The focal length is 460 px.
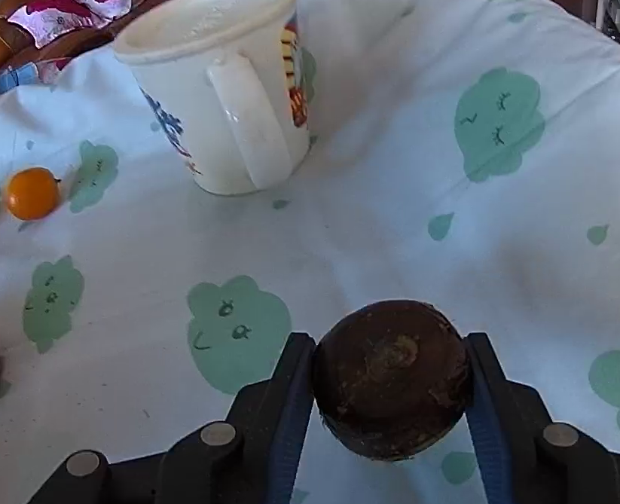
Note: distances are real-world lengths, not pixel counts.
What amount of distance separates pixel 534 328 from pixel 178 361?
0.141m

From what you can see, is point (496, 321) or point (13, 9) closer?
point (496, 321)

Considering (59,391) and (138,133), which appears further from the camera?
(138,133)

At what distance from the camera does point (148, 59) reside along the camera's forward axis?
189mm

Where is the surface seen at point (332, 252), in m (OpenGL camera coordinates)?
(0.010, 0.000, -0.210)

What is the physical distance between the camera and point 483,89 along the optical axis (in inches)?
8.23

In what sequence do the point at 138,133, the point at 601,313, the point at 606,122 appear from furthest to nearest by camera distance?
the point at 138,133 → the point at 606,122 → the point at 601,313

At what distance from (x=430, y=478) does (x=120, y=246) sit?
0.197 meters

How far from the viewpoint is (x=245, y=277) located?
0.696 feet

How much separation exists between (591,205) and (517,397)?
9.8cm

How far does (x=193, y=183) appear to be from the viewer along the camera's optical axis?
0.273 metres

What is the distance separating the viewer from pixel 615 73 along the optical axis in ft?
0.539

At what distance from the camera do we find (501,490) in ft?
0.223

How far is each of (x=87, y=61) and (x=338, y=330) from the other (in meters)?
0.331

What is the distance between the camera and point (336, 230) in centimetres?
21.9

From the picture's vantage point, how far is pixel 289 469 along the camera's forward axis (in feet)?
0.277

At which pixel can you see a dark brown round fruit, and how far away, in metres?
(390, 378), 0.101 metres

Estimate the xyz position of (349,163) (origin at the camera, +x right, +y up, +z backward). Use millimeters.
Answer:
(21, 47, -245)
